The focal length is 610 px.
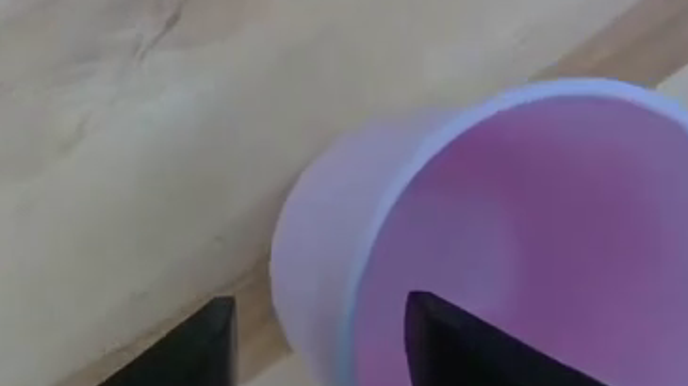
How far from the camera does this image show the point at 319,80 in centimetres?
19.0

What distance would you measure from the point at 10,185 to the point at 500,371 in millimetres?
146

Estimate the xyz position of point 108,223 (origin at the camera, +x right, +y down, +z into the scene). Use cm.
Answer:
(-6.9, 0.9, 17.2)

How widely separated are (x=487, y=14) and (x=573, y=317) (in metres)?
0.101

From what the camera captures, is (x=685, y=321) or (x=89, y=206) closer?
(x=685, y=321)

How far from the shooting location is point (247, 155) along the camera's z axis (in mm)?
184

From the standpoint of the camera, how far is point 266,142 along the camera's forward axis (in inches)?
7.31

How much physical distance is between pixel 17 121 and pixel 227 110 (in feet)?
0.198

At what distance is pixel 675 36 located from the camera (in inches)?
8.95

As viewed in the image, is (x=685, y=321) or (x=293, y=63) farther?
(x=293, y=63)

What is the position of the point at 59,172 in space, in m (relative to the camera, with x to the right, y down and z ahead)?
(-0.082, -0.006, 0.168)

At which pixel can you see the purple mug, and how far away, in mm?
(558, 304), 164 mm

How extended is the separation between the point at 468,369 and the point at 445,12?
5.73 inches

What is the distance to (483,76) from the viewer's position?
0.206m

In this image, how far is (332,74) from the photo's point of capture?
191mm

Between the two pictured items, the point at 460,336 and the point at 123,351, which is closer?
the point at 460,336

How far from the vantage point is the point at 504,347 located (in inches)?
3.33

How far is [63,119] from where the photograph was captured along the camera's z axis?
0.550ft
